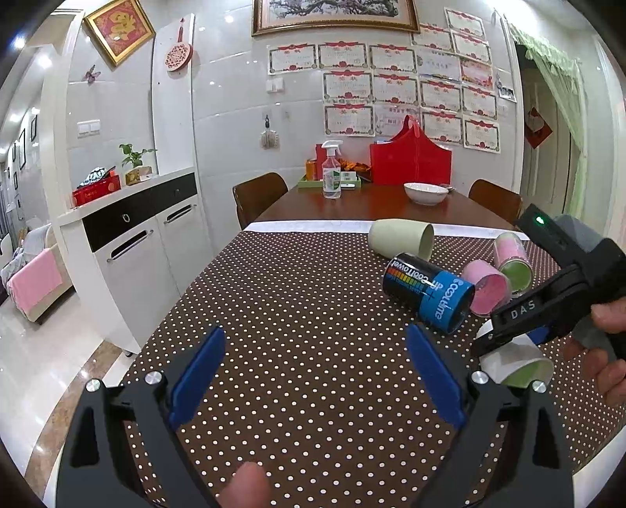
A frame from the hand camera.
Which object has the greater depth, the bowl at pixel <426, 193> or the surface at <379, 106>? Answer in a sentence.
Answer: It's the surface at <379, 106>.
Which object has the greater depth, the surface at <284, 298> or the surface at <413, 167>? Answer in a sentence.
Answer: It's the surface at <413, 167>.
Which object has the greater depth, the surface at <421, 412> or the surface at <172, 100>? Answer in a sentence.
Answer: It's the surface at <172, 100>.
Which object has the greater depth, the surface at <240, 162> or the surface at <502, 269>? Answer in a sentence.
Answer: It's the surface at <240, 162>.
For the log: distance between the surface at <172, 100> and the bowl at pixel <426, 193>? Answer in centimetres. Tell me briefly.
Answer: Close to 162.4cm.
